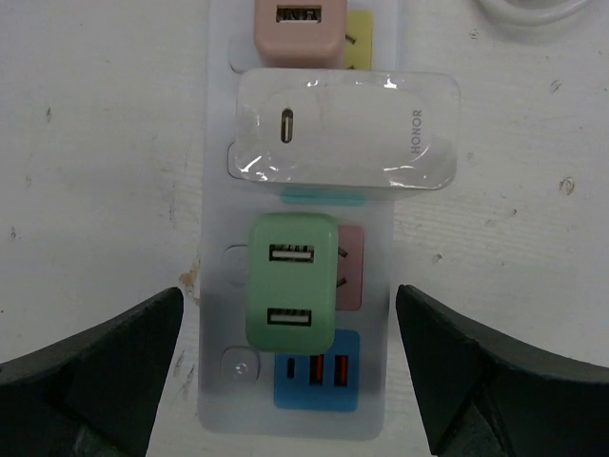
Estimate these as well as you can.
If the white HONOR charger drifted to the left in the image, would it gain clearance from the white power strip?
=> no
If I exchange the positions of the white power strip and the white HONOR charger, which way does the white HONOR charger travel in this photo, left or right?
=> left
